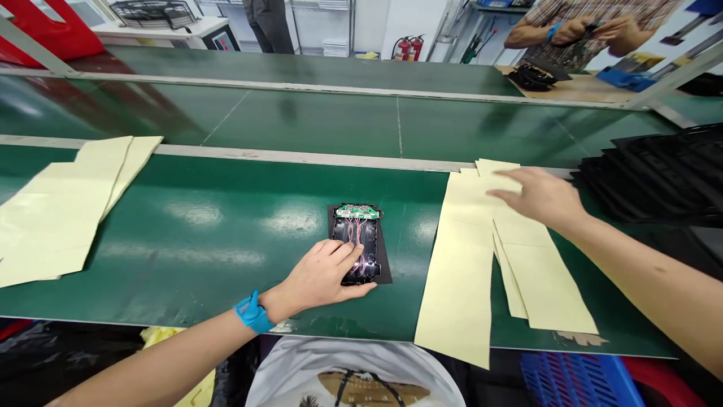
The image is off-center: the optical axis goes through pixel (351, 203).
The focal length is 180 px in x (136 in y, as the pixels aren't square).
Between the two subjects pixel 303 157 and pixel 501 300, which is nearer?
pixel 501 300

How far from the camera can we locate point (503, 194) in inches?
11.66

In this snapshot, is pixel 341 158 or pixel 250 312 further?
pixel 341 158

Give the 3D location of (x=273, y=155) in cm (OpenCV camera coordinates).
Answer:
(-19.2, -15.6, 44.1)

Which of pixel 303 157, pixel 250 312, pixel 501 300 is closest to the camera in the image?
pixel 250 312

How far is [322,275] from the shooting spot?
0.783 feet

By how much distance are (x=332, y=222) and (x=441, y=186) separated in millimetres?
266

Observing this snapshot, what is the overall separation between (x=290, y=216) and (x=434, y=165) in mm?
368

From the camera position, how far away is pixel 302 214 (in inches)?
13.77

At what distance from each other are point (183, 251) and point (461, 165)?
62.1 cm

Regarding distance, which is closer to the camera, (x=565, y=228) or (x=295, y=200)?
(x=565, y=228)

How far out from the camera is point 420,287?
0.283 meters

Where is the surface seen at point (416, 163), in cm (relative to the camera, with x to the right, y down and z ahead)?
(15.9, -13.0, 43.8)

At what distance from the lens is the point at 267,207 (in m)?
0.356

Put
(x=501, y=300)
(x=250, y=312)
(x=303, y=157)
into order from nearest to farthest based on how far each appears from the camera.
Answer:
(x=250, y=312) < (x=501, y=300) < (x=303, y=157)

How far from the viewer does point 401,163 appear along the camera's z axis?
0.432m

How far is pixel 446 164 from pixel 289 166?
1.241ft

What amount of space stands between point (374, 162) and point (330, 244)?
0.280 metres

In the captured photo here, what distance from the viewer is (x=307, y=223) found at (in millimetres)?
340

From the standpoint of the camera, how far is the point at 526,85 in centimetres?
72.3

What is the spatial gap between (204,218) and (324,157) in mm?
304

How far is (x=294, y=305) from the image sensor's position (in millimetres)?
230

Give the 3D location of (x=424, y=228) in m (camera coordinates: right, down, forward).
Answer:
(0.139, 0.063, 0.342)
